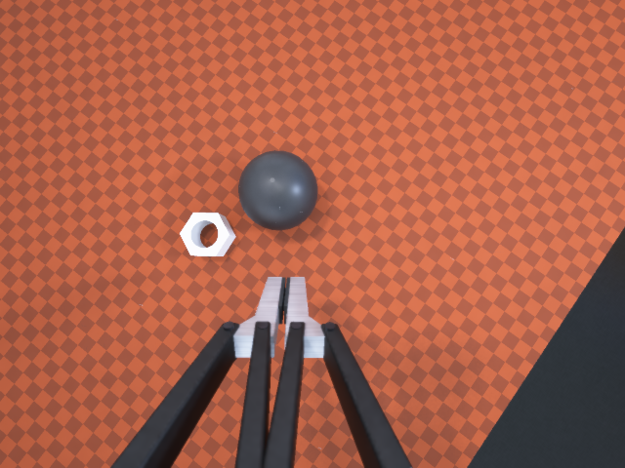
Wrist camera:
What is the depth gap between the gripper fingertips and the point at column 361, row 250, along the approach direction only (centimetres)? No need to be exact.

9cm

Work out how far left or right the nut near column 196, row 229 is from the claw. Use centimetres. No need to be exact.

Left by 9cm

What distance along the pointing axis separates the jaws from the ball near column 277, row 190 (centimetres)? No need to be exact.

6cm

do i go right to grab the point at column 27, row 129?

Nope

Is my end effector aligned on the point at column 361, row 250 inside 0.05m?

Nope

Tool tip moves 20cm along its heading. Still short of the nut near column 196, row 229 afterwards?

Nope

